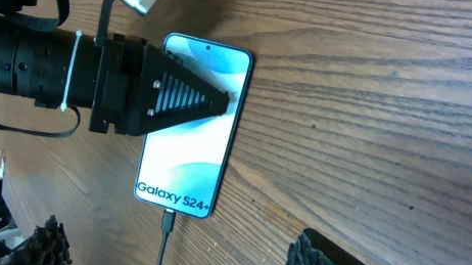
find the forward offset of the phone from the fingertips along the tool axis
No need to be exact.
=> 8 in
